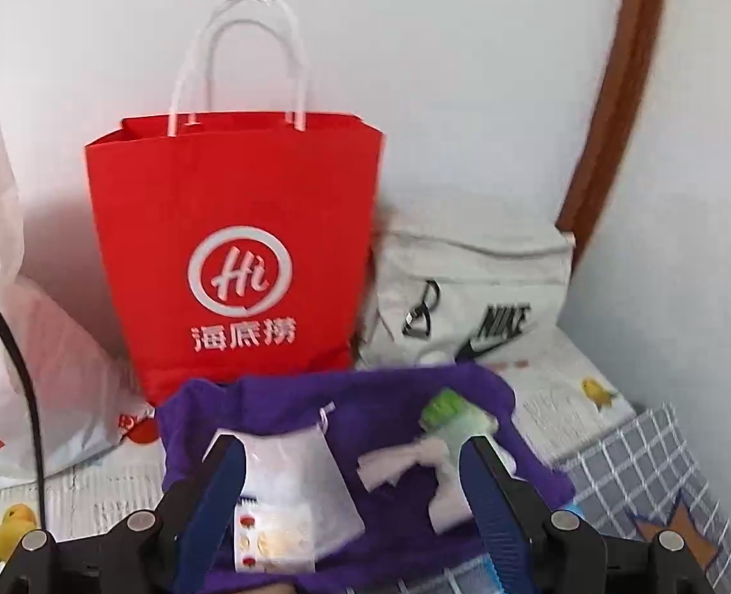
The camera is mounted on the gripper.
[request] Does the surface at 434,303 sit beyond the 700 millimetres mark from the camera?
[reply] Nope
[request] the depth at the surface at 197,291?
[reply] It's 306 millimetres away.
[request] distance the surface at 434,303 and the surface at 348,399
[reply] Somewhere around 139 millimetres.
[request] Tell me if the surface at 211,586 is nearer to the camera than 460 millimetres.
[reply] Yep
